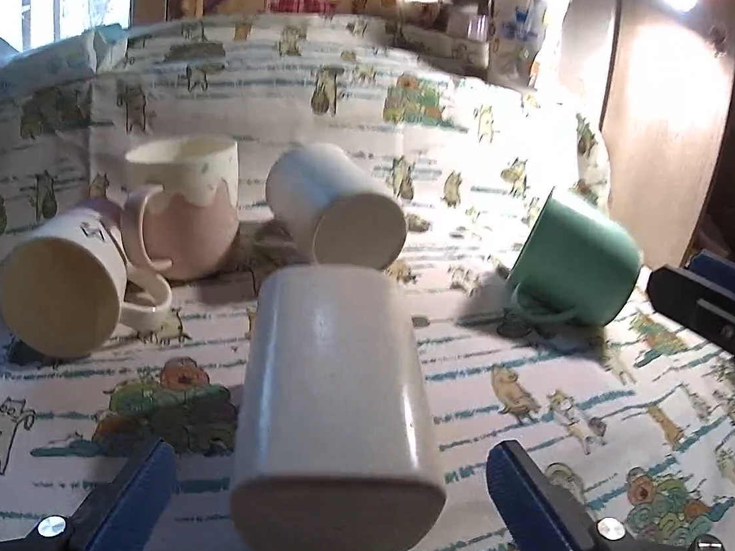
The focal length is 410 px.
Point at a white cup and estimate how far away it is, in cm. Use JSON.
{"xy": [339, 476], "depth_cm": 9.8}
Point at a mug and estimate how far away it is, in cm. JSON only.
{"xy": [63, 279], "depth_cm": 18.4}
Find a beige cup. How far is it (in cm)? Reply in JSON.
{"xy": [181, 208], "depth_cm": 24.2}
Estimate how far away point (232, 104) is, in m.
0.350
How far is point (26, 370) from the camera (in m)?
0.197
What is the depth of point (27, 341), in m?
0.195
